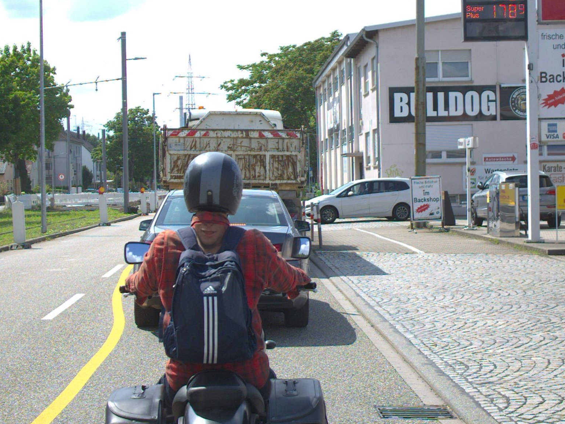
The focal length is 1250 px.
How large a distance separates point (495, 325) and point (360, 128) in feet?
168

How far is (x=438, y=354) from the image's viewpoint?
11.2 meters

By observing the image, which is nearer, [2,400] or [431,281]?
[2,400]

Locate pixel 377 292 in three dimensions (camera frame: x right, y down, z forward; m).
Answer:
(1.30, 1.09, 17.10)

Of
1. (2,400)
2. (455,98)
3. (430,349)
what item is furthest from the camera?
(455,98)

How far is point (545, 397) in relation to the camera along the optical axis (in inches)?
349

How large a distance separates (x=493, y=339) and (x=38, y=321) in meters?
5.08

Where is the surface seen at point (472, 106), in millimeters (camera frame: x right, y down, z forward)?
(7506, -4144, 49696)

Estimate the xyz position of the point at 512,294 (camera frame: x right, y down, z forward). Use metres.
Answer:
(2.96, 1.05, 16.18)

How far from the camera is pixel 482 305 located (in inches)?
587

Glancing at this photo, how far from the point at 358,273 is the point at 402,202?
26039mm

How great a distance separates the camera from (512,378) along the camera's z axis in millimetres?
9613

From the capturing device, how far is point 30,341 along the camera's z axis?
40.1ft

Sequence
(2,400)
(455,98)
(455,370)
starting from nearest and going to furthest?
(2,400) < (455,370) < (455,98)

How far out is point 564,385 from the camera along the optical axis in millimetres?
9243

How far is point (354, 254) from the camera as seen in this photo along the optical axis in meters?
25.4

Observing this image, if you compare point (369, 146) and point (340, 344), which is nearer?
point (340, 344)

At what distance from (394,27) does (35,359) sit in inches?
1572

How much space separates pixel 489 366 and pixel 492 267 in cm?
1092

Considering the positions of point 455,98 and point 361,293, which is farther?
point 455,98

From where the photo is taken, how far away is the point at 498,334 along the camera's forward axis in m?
12.3

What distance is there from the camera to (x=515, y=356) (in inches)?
419

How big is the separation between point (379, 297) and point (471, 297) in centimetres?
126
